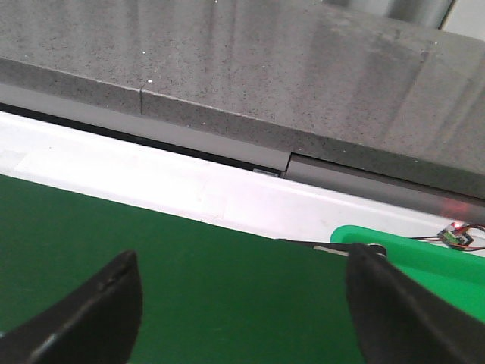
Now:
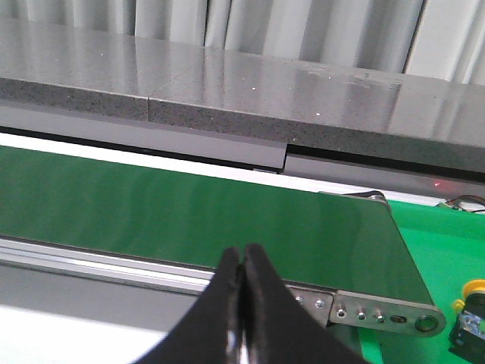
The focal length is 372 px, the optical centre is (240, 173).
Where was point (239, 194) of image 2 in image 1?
[229, 253]
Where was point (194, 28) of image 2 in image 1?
out of view
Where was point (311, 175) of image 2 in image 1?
[315, 180]
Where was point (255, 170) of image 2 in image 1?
[255, 171]
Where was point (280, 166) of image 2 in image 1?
[283, 168]
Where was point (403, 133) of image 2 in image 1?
[422, 153]
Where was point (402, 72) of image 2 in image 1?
[440, 26]
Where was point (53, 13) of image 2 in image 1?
out of view
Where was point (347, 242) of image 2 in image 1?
[335, 335]
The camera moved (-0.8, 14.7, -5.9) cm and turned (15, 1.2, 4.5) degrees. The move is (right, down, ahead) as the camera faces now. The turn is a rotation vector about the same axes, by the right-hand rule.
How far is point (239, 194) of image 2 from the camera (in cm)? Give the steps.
Same point in image 1: (229, 253)
Lens distortion: small
Without the rotation = (229, 253) rotated by (-15, -1.2, -4.5) degrees = (231, 365)
Disparity in y = 365 − 194 = 171 px
Pixels from centre = 365 − 173 = 192 px
Depth = (focal length × move down − pixels from centre × move ahead) / disparity = (372 × 14.7 − 192 × (-5.9)) / 171 = (5468.4 − (-1132.8)) / 171 = 6601.2 / 171 = 38.6 cm
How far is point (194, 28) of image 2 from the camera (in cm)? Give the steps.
Same point in image 1: out of view, so can't triangulate
Depth ≈ 109.9 cm
